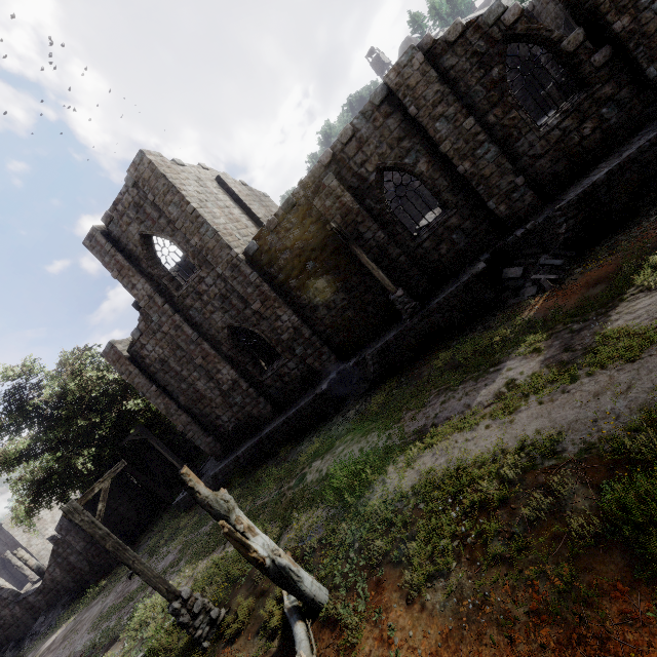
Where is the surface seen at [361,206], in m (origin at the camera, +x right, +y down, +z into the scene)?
(1.33, -4.85, 13.11)

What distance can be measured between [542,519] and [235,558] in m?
9.06

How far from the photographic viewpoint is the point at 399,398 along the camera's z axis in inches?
436

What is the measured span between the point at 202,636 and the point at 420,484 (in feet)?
21.6

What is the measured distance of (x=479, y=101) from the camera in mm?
11211

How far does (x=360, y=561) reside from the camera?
22.0 ft

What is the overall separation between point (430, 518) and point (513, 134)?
12.3 m

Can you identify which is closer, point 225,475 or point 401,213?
point 225,475

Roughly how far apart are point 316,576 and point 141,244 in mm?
15684

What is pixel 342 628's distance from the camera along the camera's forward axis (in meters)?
5.78

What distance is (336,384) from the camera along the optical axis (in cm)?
1527

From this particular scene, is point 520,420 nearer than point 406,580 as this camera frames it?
No

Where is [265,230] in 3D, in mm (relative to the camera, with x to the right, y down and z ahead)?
(-2772, -4304, 14422)

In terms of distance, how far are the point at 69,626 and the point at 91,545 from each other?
14.5ft

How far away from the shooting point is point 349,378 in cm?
1536

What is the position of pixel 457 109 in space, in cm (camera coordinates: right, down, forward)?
(438, -744, 1116)

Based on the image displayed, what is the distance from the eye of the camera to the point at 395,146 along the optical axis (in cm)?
1222

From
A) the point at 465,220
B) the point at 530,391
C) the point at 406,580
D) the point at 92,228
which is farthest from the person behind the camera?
the point at 92,228

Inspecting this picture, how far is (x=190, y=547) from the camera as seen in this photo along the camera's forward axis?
546 inches

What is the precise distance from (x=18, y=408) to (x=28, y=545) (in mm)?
25706

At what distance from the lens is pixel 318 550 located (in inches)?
311

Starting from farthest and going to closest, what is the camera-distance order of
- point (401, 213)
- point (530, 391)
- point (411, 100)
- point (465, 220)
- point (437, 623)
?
point (401, 213) > point (465, 220) > point (411, 100) > point (530, 391) > point (437, 623)

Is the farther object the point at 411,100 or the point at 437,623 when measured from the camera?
the point at 411,100
